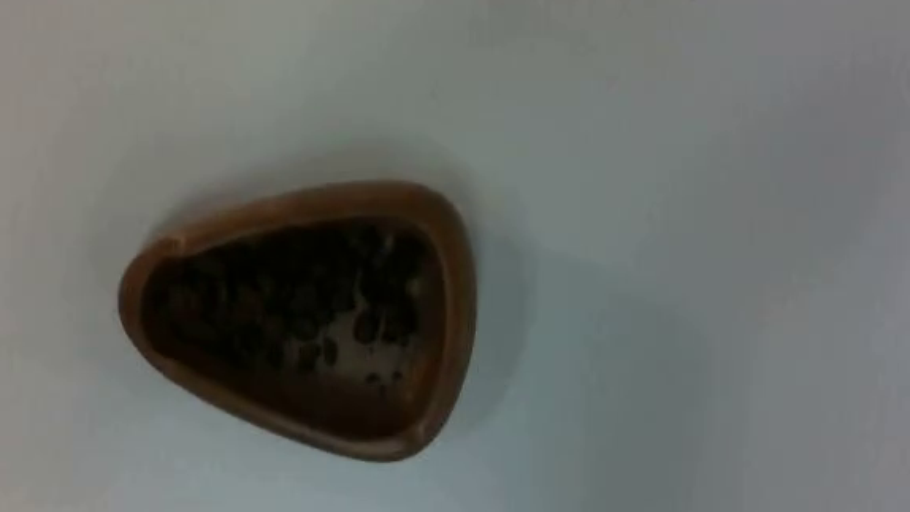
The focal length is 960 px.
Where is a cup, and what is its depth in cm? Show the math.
Pixel: (458, 311)
Endpoints: (122, 320), (474, 320)
Size in the image = 474 − 122 = 352 px
Physical size ≈ 9.4 cm
Distance from the camera = focal length × physical size ÷ size in the image = 960 × 9.4 ÷ 352 = 25.6 cm
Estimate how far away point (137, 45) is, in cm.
26.7
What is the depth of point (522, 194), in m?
0.273
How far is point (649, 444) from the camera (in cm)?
28.3
